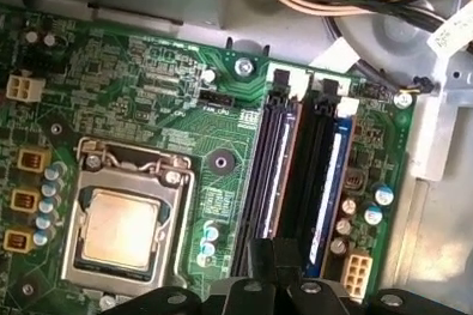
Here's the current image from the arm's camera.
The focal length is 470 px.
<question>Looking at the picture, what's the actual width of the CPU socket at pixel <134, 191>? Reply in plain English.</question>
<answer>The CPU socket at pixel <134, 191> measures 5.0cm across.</answer>
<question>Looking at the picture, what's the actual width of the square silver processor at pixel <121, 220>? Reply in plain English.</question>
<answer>The square silver processor at pixel <121, 220> measures 3.0cm across.</answer>
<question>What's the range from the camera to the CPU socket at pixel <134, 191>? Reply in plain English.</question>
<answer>The distance between the lens and the CPU socket at pixel <134, 191> is 20.8cm.</answer>
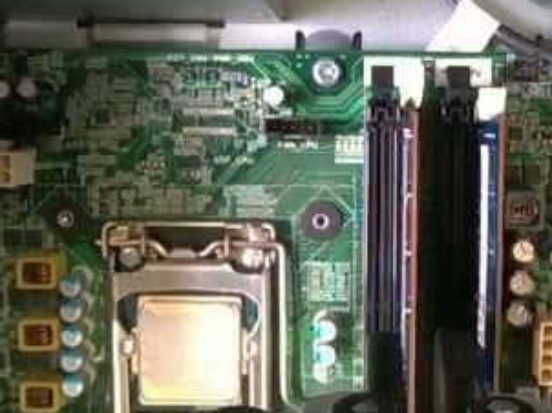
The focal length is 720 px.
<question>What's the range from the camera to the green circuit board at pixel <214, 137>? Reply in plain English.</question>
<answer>The distance between the lens and the green circuit board at pixel <214, 137> is 21.0cm.</answer>
